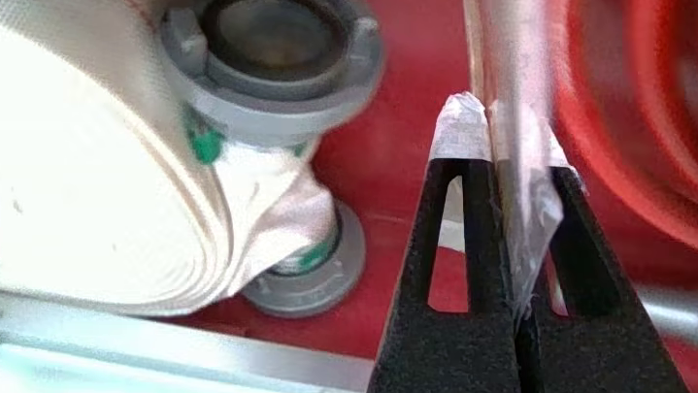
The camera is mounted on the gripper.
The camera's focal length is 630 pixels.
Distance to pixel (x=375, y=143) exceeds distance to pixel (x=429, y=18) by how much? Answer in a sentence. The additional distance from the camera to pixel (x=375, y=143), beyond pixel (x=429, y=18), is 11cm.
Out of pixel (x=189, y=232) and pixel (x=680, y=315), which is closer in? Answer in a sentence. Comparing pixel (x=189, y=232) with pixel (x=680, y=315), the nearer to the camera is pixel (x=189, y=232).
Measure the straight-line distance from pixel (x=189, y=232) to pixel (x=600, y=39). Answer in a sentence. Pixel (x=600, y=39) lies at a distance from pixel (x=189, y=232) of about 25cm.
